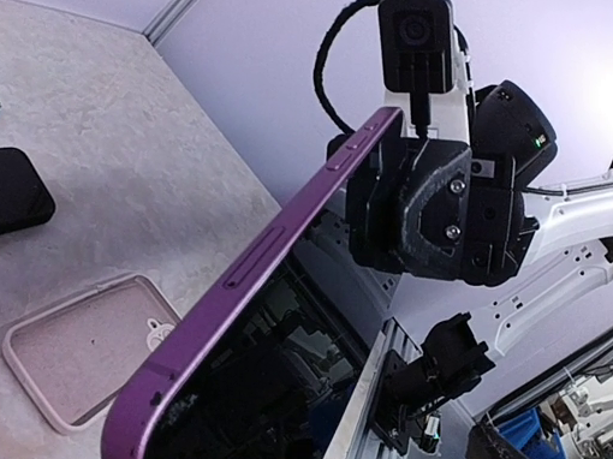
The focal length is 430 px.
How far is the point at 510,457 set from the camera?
72 mm

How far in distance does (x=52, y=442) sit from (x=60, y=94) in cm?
37.1

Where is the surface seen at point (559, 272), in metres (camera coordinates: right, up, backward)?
(0.296, -0.048, -0.436)

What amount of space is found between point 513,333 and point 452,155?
370 mm

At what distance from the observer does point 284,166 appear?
2.502 feet

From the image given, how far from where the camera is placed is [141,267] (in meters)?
0.35

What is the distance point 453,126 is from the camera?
21.3 centimetres

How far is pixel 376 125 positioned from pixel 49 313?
0.777ft

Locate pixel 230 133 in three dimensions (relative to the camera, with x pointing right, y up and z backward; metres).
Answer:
(-0.145, 0.182, -0.786)

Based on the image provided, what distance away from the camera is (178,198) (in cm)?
47.0

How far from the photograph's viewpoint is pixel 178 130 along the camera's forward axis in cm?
58.1

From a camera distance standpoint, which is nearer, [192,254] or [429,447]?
[192,254]

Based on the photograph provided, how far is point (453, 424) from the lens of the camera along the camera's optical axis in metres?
0.64

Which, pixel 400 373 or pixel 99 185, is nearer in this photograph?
pixel 99 185

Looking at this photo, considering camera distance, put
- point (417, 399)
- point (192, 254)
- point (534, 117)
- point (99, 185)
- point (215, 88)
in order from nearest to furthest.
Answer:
1. point (534, 117)
2. point (99, 185)
3. point (192, 254)
4. point (417, 399)
5. point (215, 88)

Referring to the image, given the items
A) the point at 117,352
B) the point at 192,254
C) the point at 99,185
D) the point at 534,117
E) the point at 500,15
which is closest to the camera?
the point at 534,117

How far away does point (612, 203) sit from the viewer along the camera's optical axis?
0.35m

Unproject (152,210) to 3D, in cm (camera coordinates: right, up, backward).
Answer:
(-15.8, 2.0, -41.6)

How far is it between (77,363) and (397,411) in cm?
40.0

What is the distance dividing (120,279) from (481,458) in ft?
1.00

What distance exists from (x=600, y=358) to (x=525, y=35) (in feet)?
1.93

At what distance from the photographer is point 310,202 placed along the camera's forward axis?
8.7cm

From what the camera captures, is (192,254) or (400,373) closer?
(192,254)
